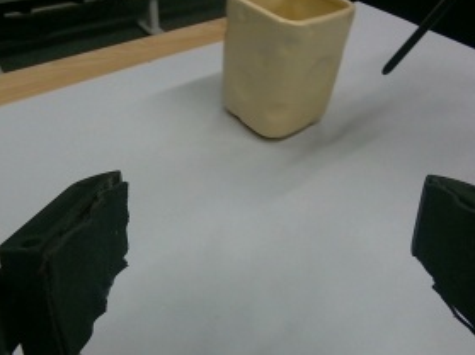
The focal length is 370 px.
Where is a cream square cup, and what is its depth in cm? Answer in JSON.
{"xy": [295, 84], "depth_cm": 29.3}
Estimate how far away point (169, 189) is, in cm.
28.8
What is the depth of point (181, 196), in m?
0.284
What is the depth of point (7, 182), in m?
0.279
